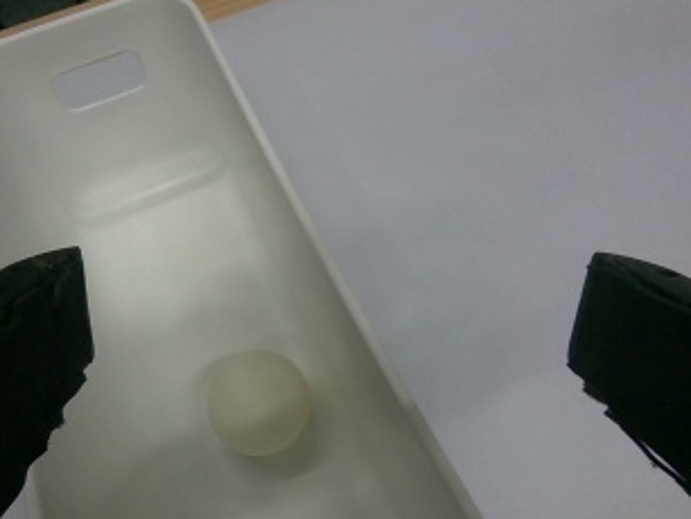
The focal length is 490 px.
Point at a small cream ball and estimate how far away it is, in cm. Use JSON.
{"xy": [258, 400], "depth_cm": 20.8}
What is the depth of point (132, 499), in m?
0.198
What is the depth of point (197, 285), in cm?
24.2
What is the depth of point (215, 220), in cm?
25.8
